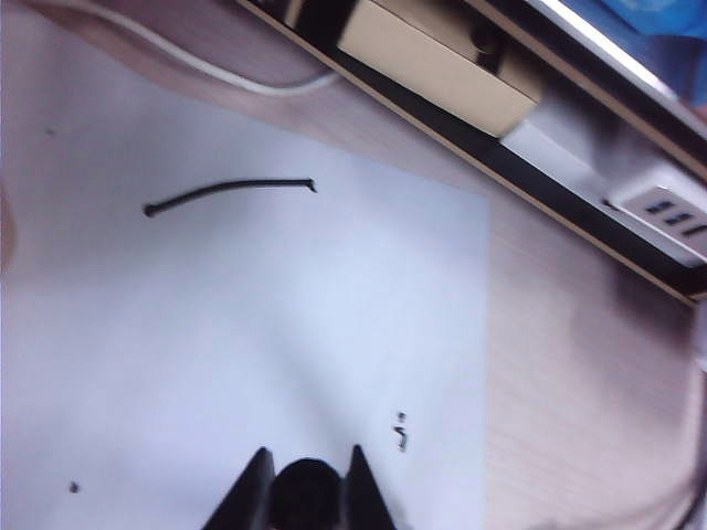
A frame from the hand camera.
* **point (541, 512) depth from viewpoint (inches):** 9.6
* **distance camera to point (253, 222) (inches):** 9.2
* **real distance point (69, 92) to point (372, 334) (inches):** 6.8
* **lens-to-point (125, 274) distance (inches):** 8.2
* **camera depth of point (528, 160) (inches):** 9.9
